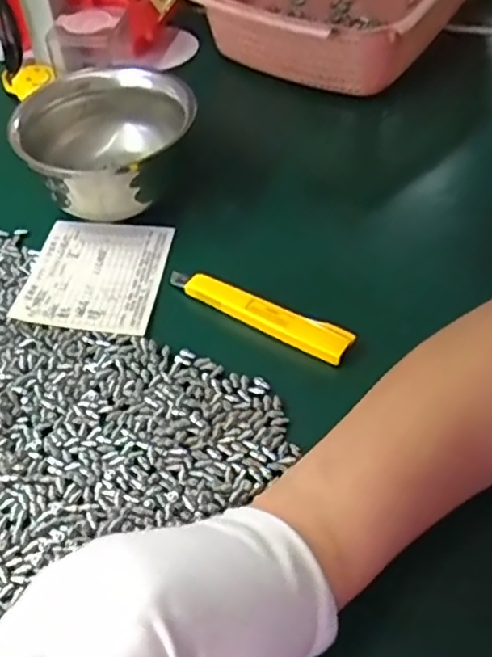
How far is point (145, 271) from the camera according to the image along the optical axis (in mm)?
442

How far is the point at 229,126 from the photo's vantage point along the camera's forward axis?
0.56 metres

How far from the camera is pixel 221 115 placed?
22.12 inches

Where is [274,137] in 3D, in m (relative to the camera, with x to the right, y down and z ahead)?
(0.021, -0.155, 0.573)

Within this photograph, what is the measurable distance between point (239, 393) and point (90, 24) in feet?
1.22

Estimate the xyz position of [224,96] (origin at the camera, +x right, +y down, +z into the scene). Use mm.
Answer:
(-21, -192, 581)

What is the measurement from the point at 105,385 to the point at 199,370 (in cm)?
5.6

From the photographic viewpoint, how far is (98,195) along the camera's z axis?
438 mm

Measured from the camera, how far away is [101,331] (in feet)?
1.32

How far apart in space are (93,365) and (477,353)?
213mm

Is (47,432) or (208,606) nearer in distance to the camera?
(208,606)

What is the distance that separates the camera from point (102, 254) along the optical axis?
1.483 feet

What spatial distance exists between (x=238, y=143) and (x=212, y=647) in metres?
0.45

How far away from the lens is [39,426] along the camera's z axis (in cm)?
35.3

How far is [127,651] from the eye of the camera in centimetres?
16.1

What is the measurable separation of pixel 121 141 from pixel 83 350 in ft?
0.59

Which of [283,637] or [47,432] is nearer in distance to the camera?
[283,637]

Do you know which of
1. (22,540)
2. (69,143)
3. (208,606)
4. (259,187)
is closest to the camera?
(208,606)

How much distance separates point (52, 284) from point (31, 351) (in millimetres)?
61

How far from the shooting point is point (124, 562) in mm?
184

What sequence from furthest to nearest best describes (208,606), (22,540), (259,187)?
(259,187)
(22,540)
(208,606)

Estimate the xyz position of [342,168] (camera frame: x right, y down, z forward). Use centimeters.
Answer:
(7.9, -13.0, 57.8)
